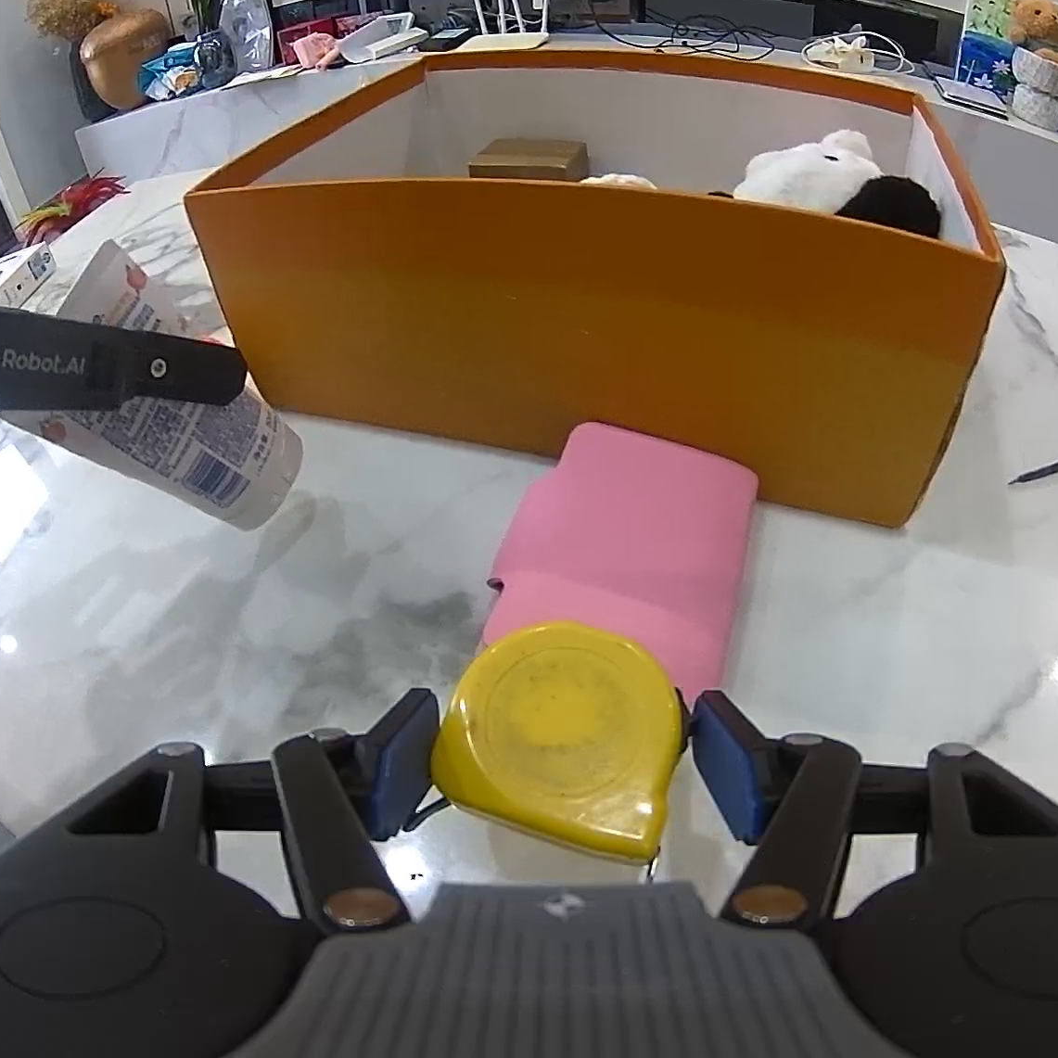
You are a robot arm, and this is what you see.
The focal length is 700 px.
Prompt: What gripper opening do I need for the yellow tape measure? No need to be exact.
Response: About 0.04 metres.

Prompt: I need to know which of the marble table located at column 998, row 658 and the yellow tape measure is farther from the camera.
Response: The marble table.

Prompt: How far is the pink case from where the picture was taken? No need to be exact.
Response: About 0.22 metres.

